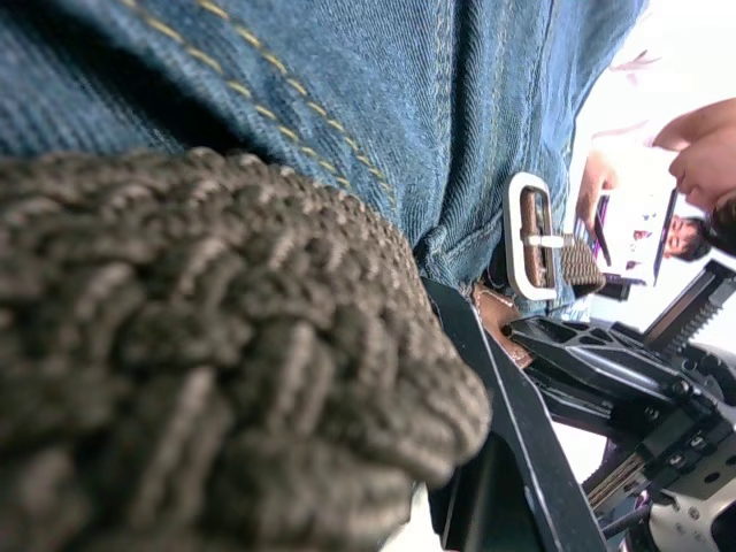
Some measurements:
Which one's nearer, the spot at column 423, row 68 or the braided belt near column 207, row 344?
braided belt near column 207, row 344
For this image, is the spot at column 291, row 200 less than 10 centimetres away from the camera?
Yep.
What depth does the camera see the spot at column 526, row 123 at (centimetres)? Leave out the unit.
14.6
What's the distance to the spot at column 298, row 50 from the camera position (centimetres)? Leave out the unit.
7.0
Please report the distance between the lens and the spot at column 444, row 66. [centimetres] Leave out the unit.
10.1
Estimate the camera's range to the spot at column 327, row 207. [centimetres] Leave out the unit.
6.5
